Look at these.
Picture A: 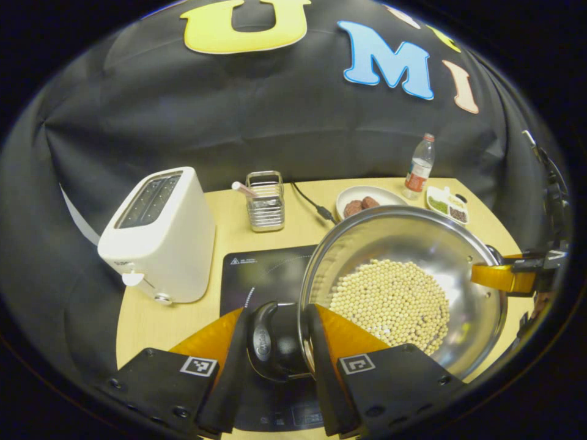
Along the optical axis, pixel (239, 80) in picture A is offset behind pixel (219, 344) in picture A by 244 millimetres.
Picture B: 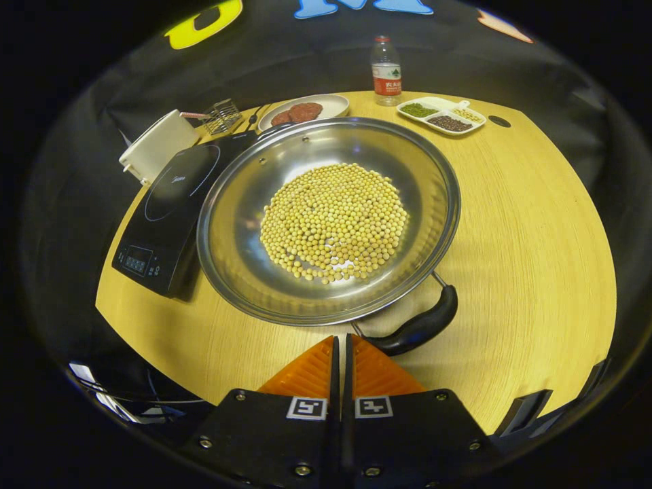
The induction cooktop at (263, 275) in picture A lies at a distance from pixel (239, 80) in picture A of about 471 millimetres.
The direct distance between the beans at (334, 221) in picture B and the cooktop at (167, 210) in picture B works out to 278 millimetres.
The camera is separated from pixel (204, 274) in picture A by 305 millimetres.
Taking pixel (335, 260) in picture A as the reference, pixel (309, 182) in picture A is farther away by 360 millimetres.
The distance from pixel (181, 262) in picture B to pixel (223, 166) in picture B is 182 millimetres.
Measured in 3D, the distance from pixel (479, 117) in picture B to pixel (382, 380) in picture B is 531 millimetres.
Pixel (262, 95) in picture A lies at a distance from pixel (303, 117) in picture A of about 124 millimetres.
